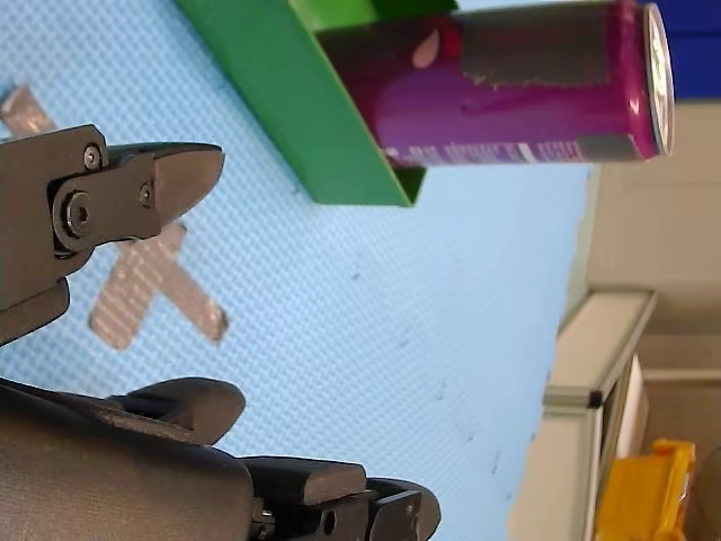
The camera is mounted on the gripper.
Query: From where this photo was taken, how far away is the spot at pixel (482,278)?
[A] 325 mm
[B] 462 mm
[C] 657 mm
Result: B
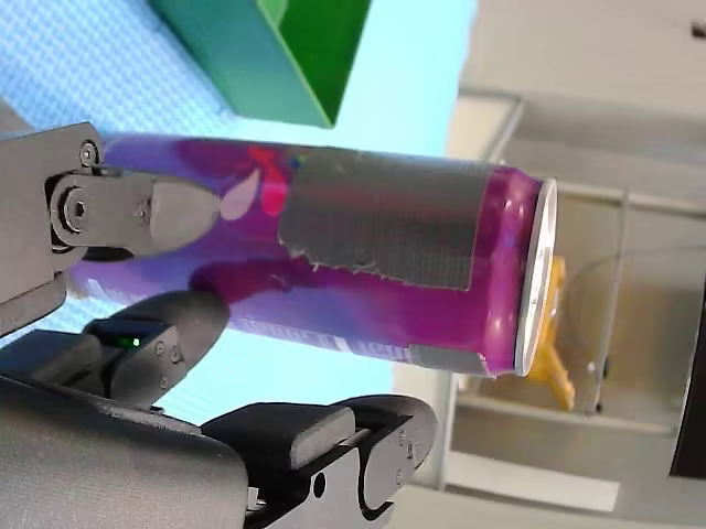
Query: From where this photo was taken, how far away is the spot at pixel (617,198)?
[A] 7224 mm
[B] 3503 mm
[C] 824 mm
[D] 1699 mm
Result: D
